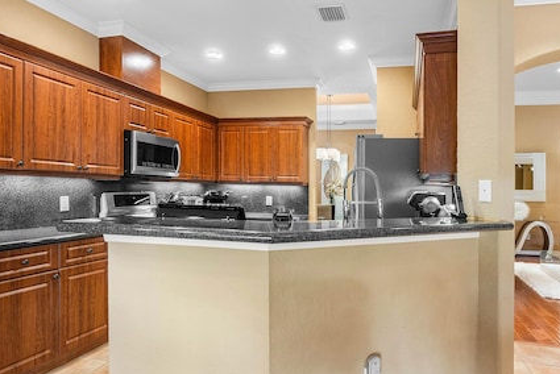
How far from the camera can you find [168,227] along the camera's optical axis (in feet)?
5.37

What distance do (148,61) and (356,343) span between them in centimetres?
399

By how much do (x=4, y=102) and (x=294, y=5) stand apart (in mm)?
2355

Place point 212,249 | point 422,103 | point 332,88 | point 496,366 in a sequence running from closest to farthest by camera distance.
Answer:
point 212,249 < point 496,366 < point 422,103 < point 332,88

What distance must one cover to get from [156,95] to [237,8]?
54.7 inches

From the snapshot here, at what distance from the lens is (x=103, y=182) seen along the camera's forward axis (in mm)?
4303

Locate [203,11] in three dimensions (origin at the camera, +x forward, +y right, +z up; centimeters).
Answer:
(379, -69, 161)

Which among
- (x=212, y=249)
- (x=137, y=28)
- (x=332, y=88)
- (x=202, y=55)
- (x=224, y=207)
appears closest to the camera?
(x=212, y=249)

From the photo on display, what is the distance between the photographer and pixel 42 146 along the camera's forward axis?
3206 mm

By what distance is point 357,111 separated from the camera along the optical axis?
8.51 meters

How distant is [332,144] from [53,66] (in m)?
7.50

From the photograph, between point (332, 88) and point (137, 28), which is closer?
point (137, 28)

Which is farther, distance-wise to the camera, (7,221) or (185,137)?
(185,137)

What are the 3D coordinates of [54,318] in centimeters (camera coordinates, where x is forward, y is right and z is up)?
(292, -157, -92)

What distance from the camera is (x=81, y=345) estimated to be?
315cm

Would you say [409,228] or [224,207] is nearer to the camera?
[409,228]

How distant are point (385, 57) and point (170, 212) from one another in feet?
10.6

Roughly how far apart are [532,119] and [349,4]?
18.4ft

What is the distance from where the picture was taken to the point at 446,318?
1.95m

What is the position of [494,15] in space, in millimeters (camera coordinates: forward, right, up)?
(2083, 1157, 923)

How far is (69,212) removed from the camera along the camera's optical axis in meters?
3.84

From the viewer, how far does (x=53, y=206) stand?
3699 mm

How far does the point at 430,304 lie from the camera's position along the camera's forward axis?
1.90 m
